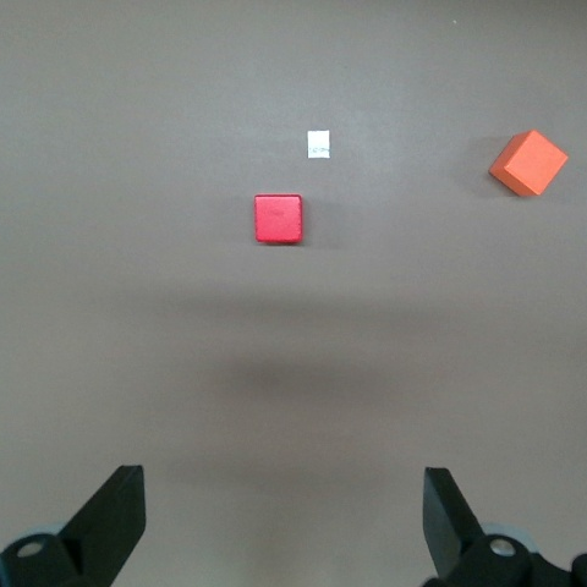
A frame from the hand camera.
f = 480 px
Do you know how far the fingertips are from the red block near (278,210)? Reply in plain English. -> Close to 37.4 cm.
Do you know how far the fingertips are from the small white scrap near (318,140)? Reply in plain English. -> Close to 44.1 cm.
